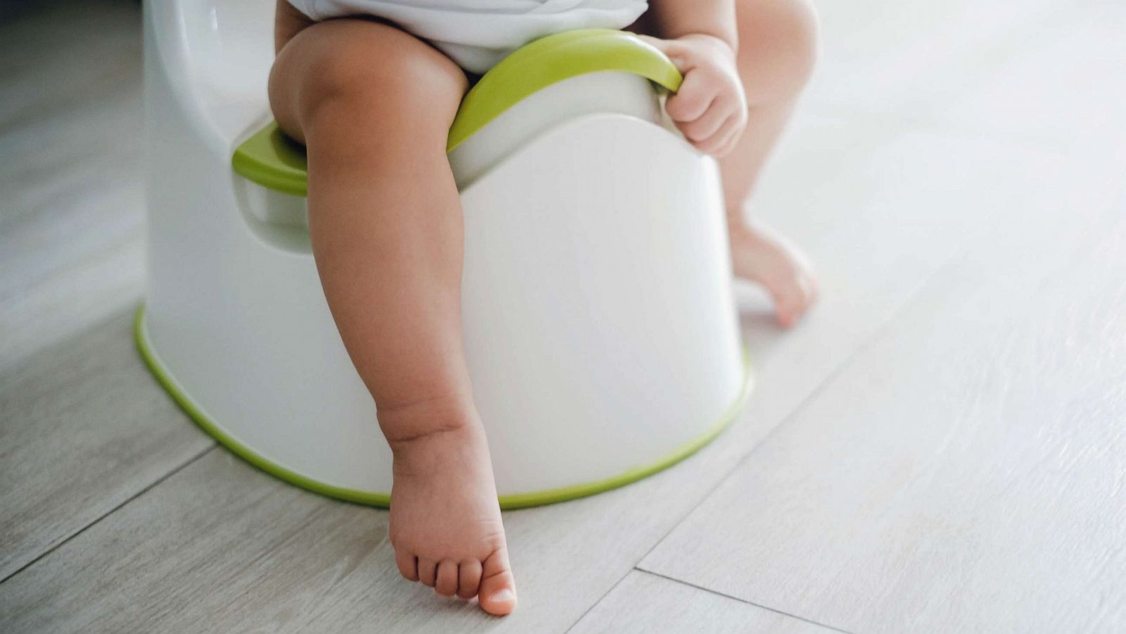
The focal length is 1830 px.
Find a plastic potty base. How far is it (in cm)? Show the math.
Location: (386, 499)
Opposite edges: (169, 395), (709, 440)
Span in pixels = sqrt((709 - 169)**2 + (440 - 395)**2) = 542 px
Physical span ~ 27.0 cm
Depth = focal length * physical span / span in pixels = 1830 * 27.0 / 542 = 91.2 cm
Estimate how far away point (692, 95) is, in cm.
85.5
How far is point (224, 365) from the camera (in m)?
0.94
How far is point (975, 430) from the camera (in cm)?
89.7
